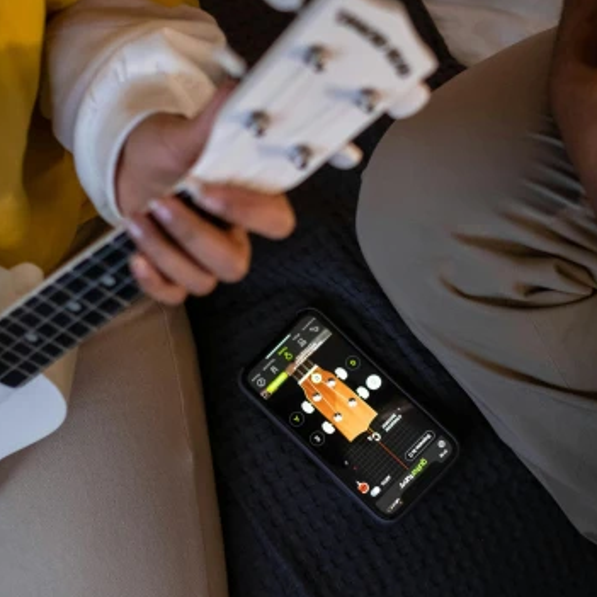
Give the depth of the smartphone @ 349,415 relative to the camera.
0.967 m
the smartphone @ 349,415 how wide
0.074 m
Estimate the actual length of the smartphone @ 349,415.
0.141 m
